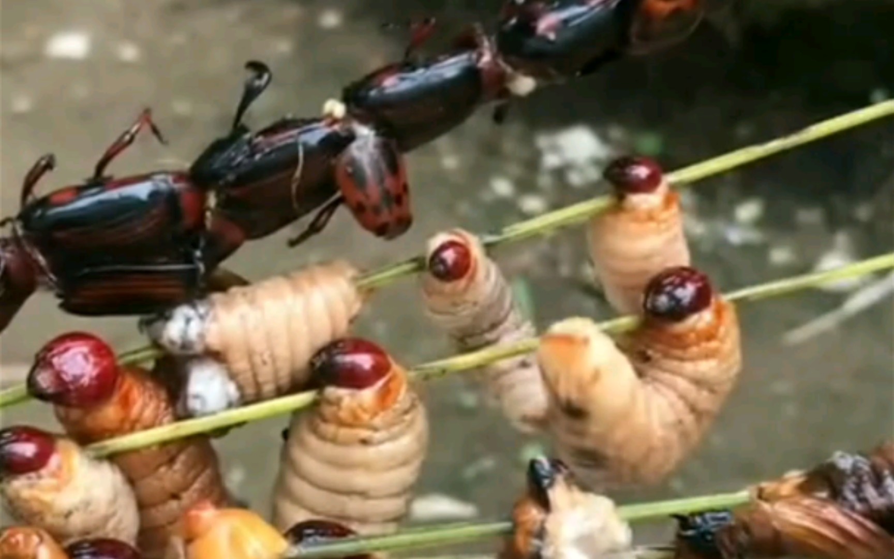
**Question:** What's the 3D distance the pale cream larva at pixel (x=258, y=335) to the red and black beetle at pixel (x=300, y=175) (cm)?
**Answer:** About 1.7 centimeters apart.

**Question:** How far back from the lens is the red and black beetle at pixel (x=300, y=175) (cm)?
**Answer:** It's about 31.0 centimeters away.

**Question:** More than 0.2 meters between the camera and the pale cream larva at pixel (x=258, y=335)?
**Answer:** Yes.

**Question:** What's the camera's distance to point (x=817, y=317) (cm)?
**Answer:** Roughly 45.1 centimeters from the viewpoint.

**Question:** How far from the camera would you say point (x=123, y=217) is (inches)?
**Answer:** 12.0 inches.

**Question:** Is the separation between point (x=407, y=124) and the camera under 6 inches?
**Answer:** No.

